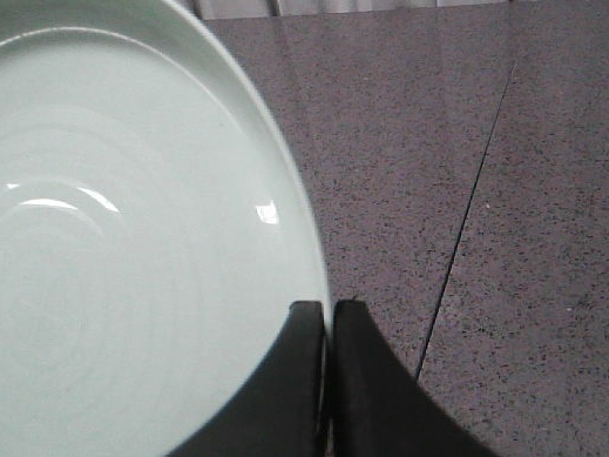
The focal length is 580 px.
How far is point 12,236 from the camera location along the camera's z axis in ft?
0.524

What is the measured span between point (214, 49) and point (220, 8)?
0.846 m

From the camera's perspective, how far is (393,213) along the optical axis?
44.9 cm

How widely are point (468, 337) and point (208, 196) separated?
0.246 meters

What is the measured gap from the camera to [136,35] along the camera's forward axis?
15.0 centimetres

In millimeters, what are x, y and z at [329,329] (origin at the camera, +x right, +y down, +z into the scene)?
(4, 18, 105)

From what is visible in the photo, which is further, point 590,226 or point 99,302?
point 590,226

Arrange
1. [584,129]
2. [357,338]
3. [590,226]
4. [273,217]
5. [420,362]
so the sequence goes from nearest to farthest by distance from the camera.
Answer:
[357,338], [273,217], [420,362], [590,226], [584,129]

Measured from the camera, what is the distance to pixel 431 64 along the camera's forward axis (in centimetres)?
63.4

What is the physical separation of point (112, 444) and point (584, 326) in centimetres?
28.1

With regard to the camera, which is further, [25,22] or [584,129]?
[584,129]

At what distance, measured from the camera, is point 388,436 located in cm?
7.2

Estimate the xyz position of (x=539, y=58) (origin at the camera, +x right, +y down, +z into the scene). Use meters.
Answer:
(0.245, -0.178, 0.591)

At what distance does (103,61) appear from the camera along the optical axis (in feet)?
0.507

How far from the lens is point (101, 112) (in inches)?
6.10

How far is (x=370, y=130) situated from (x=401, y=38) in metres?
0.223

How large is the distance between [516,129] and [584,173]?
0.083 meters

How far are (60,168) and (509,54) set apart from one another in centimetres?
56.4

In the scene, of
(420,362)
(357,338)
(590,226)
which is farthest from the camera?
(590,226)

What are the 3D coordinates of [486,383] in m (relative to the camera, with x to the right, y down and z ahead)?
(0.100, 0.085, 0.322)

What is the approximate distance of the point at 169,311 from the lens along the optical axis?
0.484ft

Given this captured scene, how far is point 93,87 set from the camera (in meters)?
0.155
